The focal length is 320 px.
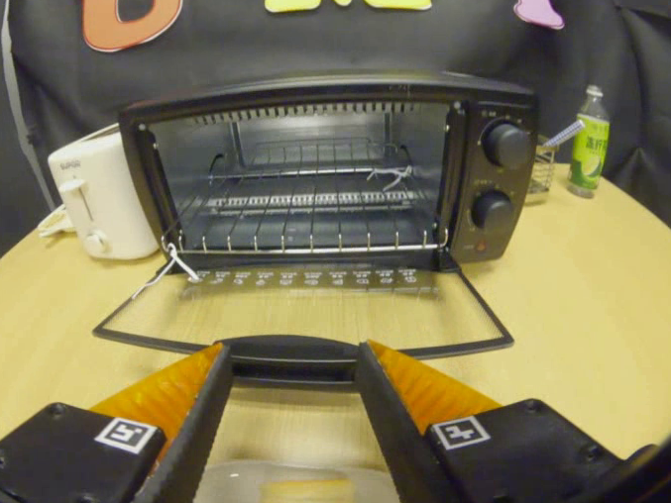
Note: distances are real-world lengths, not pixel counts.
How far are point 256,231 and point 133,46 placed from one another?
601 mm

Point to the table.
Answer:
[596,329]

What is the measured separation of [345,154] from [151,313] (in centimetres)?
32.9

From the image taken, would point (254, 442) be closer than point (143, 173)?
Yes

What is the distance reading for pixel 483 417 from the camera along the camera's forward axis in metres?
0.077

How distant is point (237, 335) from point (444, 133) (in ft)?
0.773

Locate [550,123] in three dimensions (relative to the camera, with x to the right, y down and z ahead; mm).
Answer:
(540, -339, 601)

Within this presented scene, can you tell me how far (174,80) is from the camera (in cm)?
50.7

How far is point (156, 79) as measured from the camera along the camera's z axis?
499 mm

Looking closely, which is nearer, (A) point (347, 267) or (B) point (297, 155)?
(A) point (347, 267)

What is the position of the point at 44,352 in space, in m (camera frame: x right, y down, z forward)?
(-0.261, 0.117, 0.193)

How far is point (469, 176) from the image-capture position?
22.5 cm

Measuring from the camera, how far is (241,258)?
285 millimetres

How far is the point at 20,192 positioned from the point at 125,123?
732 mm

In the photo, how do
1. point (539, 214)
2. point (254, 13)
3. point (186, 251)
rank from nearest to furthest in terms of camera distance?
1. point (186, 251)
2. point (539, 214)
3. point (254, 13)

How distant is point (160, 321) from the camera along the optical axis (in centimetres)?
24.1

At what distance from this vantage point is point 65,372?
7.18 inches

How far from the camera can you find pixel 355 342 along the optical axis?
9.17 inches
